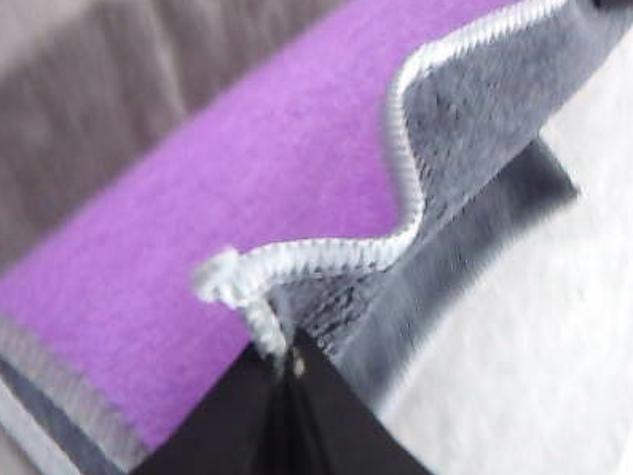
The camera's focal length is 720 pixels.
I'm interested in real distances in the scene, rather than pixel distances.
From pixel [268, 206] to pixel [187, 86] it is 62 millimetres.
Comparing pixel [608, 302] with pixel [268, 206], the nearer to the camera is pixel [268, 206].
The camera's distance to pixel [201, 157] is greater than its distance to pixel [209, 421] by 69 millimetres.
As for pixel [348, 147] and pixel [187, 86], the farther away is pixel [187, 86].
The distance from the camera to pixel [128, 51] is 181 millimetres.
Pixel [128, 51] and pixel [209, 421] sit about 117 millimetres from each other.
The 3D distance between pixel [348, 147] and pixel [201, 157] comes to 34 millimetres.
